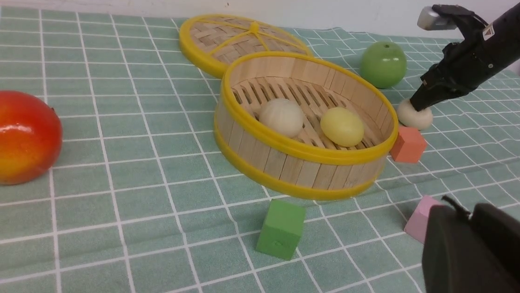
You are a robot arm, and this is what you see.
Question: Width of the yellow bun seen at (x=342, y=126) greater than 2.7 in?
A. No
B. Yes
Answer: A. No

